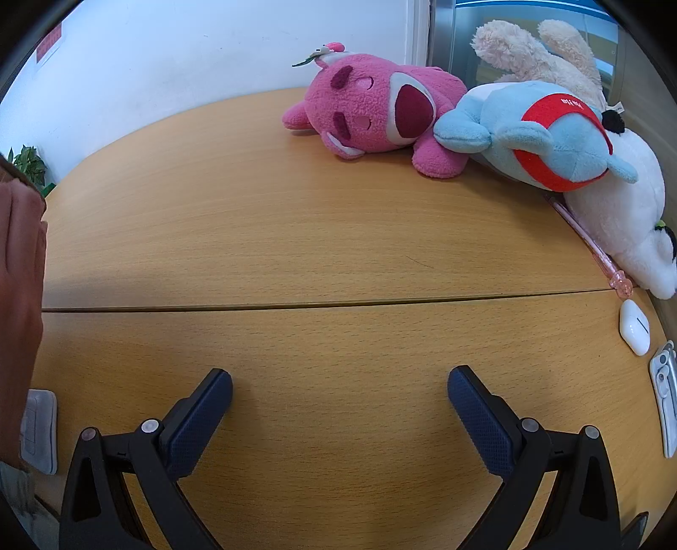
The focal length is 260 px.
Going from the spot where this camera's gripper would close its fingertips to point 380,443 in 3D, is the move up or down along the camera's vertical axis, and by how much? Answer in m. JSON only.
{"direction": "down", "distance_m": 0.026}

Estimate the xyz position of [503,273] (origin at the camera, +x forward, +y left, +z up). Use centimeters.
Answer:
(14.7, -10.9, 1.3)

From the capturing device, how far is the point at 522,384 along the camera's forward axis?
0.338ft

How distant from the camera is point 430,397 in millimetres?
105

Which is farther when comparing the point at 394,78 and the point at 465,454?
the point at 394,78

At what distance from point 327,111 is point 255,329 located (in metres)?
0.21

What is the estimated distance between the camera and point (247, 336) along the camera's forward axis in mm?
124

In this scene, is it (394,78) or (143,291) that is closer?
(143,291)

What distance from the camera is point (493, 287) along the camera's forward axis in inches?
5.52

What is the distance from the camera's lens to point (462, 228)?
17.3 cm

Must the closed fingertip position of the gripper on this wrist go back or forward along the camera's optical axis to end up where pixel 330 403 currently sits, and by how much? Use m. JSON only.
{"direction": "back", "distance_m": 0.023}

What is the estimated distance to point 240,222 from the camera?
7.07 inches

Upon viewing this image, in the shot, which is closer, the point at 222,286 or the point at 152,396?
the point at 152,396

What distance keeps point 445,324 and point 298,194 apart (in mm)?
149

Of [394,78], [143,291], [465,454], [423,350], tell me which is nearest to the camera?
[465,454]

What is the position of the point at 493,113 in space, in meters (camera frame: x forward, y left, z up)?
(0.150, -0.130, 0.152)

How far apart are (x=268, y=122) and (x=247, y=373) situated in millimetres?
390

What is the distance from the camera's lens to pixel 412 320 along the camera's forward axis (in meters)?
0.13

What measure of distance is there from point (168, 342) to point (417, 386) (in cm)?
13.3

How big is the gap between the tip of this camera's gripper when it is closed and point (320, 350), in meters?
0.02

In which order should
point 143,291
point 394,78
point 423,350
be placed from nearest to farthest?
point 423,350 < point 143,291 < point 394,78

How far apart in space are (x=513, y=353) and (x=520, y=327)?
19 mm

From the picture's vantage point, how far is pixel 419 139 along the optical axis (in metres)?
0.22

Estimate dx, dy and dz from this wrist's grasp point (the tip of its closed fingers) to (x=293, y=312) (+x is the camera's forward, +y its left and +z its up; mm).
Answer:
(4, 24, 26)

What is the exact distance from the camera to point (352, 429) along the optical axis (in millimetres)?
99

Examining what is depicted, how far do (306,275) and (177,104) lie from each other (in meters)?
0.92

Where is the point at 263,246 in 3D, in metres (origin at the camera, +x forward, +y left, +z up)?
(0.163, 0.049, 0.031)
